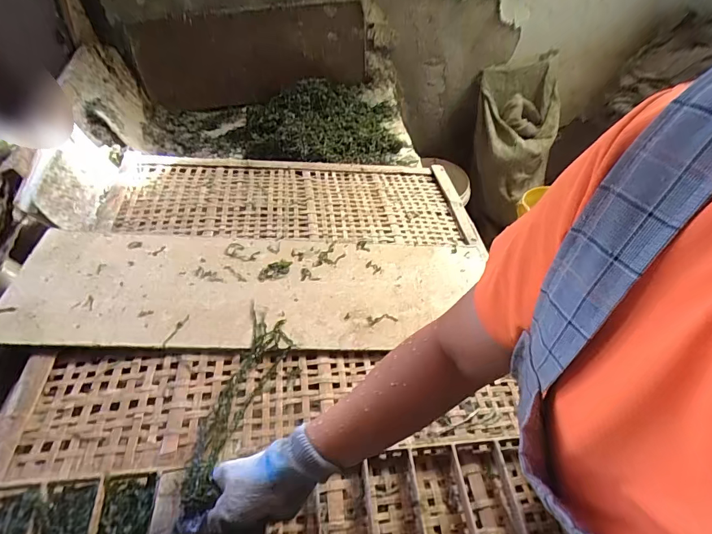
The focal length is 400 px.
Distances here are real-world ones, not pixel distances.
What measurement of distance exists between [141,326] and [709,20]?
2.084 meters

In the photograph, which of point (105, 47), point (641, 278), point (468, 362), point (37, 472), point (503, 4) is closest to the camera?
point (641, 278)

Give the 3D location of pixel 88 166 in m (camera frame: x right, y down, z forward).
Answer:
(-0.563, -0.211, 0.835)

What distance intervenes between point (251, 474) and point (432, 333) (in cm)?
22.2

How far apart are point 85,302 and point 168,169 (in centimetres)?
39.3

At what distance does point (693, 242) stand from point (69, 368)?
701 millimetres

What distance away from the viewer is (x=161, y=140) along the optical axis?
1.258 meters

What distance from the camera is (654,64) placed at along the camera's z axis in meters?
1.495

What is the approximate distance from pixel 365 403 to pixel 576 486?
0.626ft

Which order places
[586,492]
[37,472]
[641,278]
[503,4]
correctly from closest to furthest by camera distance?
[641,278]
[586,492]
[37,472]
[503,4]

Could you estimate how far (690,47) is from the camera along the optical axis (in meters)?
1.478

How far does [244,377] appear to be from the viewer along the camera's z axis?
57.3 cm

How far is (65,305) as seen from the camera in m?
0.613

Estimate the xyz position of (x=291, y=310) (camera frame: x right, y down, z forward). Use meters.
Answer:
(-0.106, 0.071, 0.653)

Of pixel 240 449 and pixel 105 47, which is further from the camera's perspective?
pixel 105 47

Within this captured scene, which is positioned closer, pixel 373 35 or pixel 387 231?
pixel 387 231

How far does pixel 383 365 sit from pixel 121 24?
1.233 m

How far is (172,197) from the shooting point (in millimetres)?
831

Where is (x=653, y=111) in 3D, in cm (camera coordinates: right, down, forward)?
(15.2, -7.9, 20.3)

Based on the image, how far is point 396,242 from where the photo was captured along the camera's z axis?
0.814 meters

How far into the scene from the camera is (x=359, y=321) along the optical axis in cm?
65.3

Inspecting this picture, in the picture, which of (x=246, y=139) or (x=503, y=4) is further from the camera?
(x=503, y=4)

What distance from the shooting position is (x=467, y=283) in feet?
2.379
